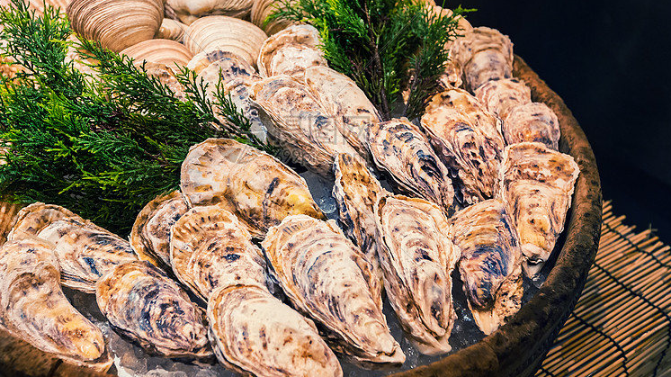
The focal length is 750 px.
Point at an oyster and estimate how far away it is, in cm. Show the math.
Position in the image: (418, 269)
Edges: (402, 197), (436, 354)
Apparent size = √((436 − 402)² + (354 − 197)²) = 161 px
Actual size ≈ 10.2 cm
Depth = focal length × actual size / apparent size = 750 × 10.2 / 161 = 47.5 cm
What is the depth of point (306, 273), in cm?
47.5
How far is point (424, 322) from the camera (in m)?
0.46
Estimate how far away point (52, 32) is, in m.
0.58
